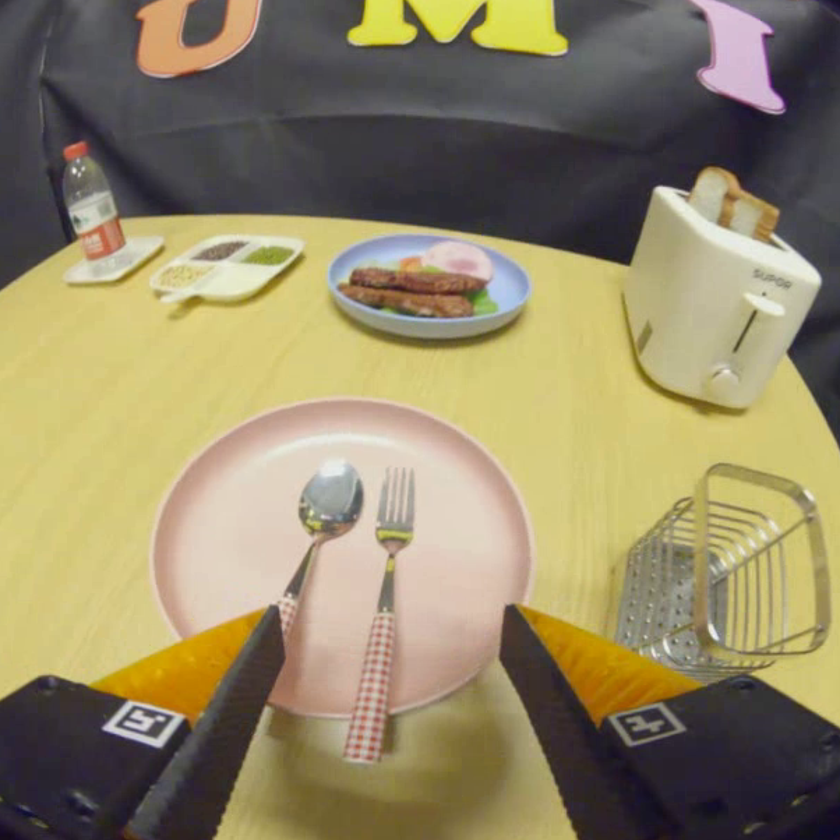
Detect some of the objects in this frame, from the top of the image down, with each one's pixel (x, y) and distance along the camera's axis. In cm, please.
plastic bottle: [88, 198], 36.9 cm
white divided sauce dish: [230, 278], 43.2 cm
blue plate: [510, 288], 44.9 cm
grilled meat: [424, 304], 36.8 cm
white toaster: [713, 310], 28.0 cm
spoon with checkered handle: [331, 503], 24.6 cm
pink plate: [228, 539], 22.8 cm

